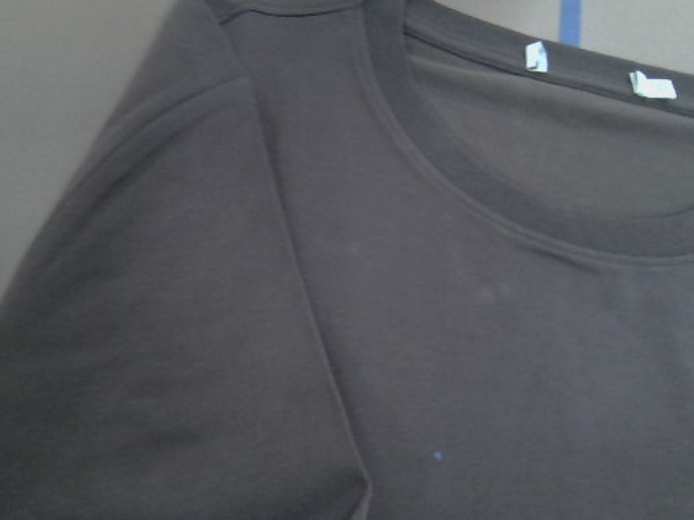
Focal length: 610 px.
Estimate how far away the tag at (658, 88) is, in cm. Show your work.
True span ~ 2.1 cm
Edges: (631, 81), (676, 94)
Span in pixels = sqrt((676 - 631)**2 + (94 - 81)**2) = 47 px
Distance from the camera = focal length * true span / span in pixels = 610 * 2.1 / 47 = 27.3 cm
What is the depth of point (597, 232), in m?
0.240
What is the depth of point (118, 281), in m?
0.206
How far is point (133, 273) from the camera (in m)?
0.208
